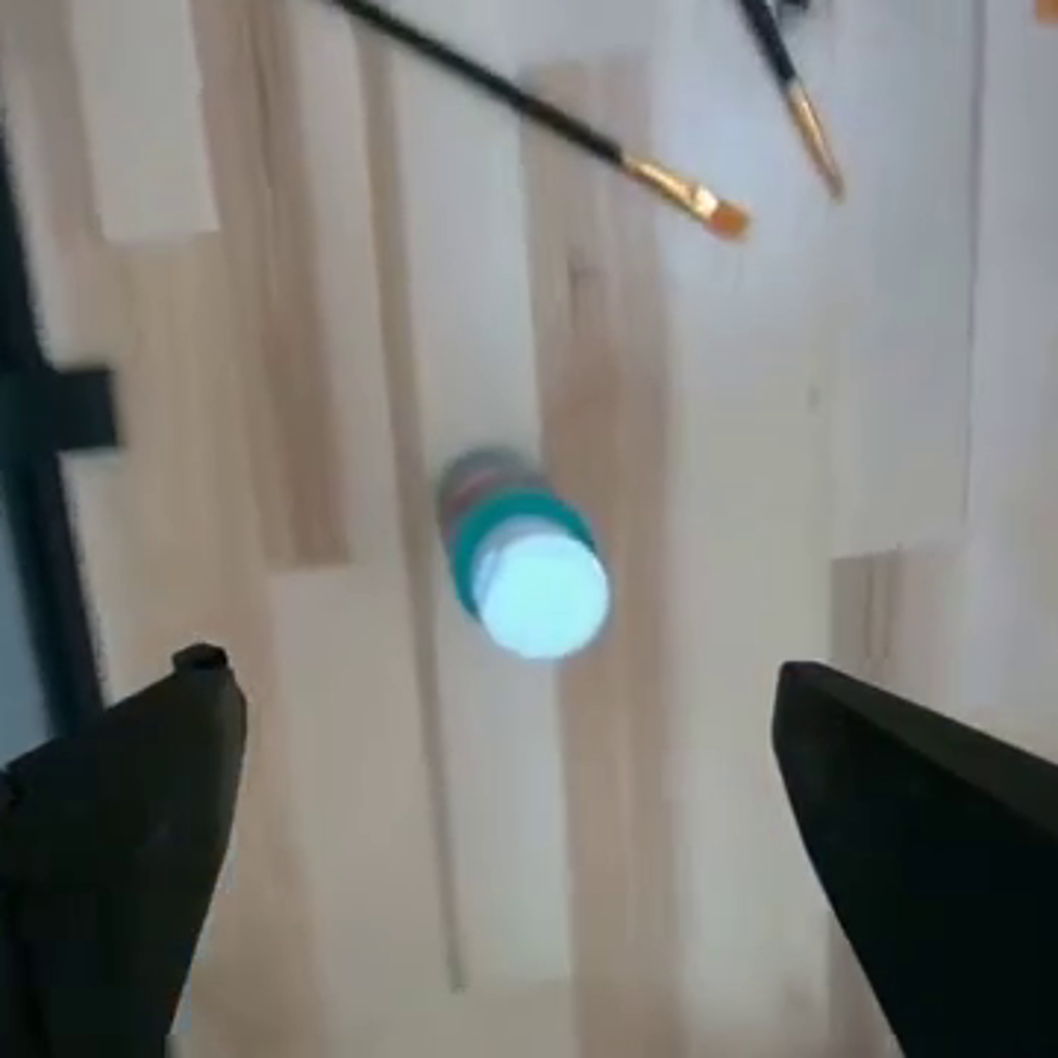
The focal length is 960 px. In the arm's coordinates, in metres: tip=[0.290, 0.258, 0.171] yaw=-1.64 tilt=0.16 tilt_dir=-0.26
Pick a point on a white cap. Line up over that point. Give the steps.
White cap: at (533, 577)
Going straight down, the gripper lands at: (452, 497)
Gap right in the picture ≈ 0.014 m
Gap up in the picture ≈ -0.007 m
Picture right, in the arm's axes = (cos(yaw), sin(yaw)) = (cos(-1.64), sin(-1.64)) = (-0.069, -0.998)
Picture up, in the arm's axes = (-sin(yaw), cos(yaw)) = (0.998, -0.069)
Move = gap right · picture right + gap up · picture up = 0.014 · (-0.069, -0.998) + (-0.007) · (0.998, -0.069) = (-0.008, -0.013) m
Target = tip + move = (0.290, 0.258) + (-0.008, -0.013) = (0.282, 0.245) m
Distance to move = √((-0.008)² + (-0.013)²) = 0.015 m
Already lined up (within 0.02 m)? 0.015 < 0.02, so yes
